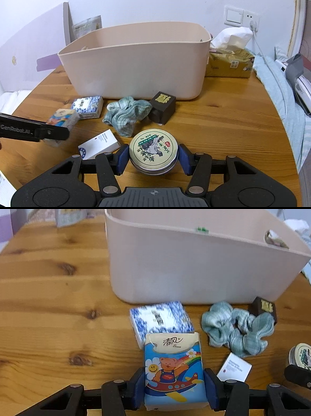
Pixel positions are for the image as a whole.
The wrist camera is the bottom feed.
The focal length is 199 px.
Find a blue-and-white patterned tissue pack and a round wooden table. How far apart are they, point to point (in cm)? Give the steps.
Blue-and-white patterned tissue pack: pixel (160, 318), depth ≈ 22.1 cm
Round wooden table: pixel (30, 321), depth ≈ 20.6 cm
Difference across the image ≈ 17.1 cm
Depth difference = 22.1 - 20.6 = 1.5 cm
Distance = sqrt(difference across the image^2 + depth difference^2) = sqrt(17.1^2 + 1.5^2) = 17.2 cm
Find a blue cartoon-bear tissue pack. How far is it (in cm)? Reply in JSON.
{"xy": [173, 371], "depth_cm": 14.0}
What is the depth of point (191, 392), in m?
0.13
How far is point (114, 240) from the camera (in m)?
0.17
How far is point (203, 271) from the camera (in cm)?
21.1
